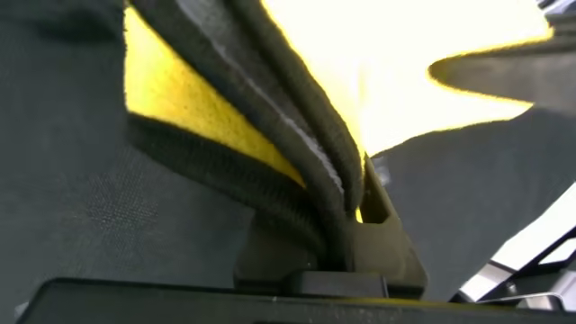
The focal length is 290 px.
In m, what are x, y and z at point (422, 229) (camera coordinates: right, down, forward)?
(0.130, 0.064, 0.267)

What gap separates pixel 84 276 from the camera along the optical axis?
152mm

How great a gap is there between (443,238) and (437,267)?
29 mm

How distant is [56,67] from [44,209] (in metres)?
0.069

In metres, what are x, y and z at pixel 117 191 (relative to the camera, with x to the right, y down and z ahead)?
(-0.088, 0.016, 0.155)

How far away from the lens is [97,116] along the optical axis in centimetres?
14.7

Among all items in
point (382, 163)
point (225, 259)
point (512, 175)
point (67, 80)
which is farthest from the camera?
point (512, 175)

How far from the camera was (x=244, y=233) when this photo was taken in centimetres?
18.7

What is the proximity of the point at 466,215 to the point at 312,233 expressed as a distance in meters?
0.285

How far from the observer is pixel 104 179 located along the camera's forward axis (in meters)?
0.152

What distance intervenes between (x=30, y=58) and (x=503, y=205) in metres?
0.422

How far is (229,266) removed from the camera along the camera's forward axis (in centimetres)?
18.6

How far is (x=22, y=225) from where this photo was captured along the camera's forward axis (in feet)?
0.455

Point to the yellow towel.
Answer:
(181, 89)

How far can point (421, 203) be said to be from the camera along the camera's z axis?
0.864ft

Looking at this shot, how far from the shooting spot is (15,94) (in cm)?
13.3

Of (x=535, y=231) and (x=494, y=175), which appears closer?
(x=494, y=175)

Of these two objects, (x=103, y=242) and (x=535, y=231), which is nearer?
(x=103, y=242)
